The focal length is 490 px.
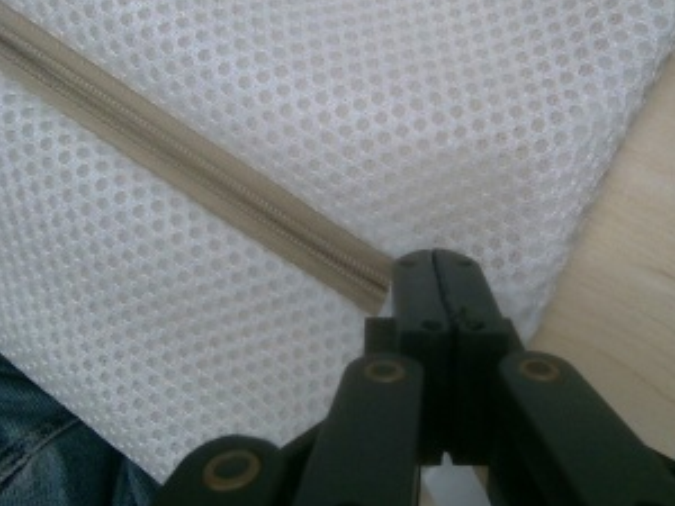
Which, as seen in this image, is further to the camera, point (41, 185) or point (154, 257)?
point (41, 185)

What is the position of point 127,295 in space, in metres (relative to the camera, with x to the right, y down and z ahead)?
(-0.044, 0.009, 0.108)

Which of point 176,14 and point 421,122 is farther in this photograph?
point 176,14

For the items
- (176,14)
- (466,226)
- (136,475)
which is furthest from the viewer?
(136,475)

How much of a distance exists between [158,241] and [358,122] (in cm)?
4.8

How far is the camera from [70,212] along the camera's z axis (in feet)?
0.369

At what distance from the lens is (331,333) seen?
9.7 cm

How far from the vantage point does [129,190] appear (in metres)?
0.108

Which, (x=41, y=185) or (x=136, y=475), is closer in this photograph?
(x=41, y=185)

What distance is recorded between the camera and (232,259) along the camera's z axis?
4.00 inches

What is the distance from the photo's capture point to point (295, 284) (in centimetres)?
9.9

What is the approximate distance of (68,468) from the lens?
214 mm

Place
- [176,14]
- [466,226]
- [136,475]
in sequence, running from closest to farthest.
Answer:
1. [466,226]
2. [176,14]
3. [136,475]

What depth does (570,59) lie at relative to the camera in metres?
0.100

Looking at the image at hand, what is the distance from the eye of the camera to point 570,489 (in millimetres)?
45

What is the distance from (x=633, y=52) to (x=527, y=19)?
0.024 meters

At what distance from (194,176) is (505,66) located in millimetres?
72

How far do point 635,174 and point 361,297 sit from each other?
0.217 ft

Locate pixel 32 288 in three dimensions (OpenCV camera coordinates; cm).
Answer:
(-7.2, 0.9, 12.3)

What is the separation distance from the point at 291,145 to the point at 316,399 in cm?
5.1

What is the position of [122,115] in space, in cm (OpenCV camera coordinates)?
(-4.7, -3.0, 11.2)

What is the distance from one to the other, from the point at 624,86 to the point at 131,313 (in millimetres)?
114

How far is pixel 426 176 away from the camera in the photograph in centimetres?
9.3
